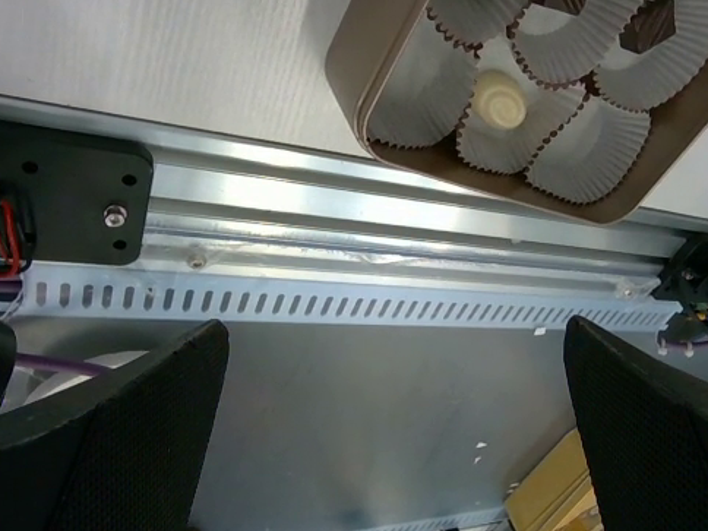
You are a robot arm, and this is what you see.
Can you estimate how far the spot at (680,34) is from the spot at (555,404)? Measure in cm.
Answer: 40.5 cm.
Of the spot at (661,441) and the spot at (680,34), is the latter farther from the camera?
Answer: Yep.
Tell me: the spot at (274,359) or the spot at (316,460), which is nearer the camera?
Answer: The spot at (274,359).
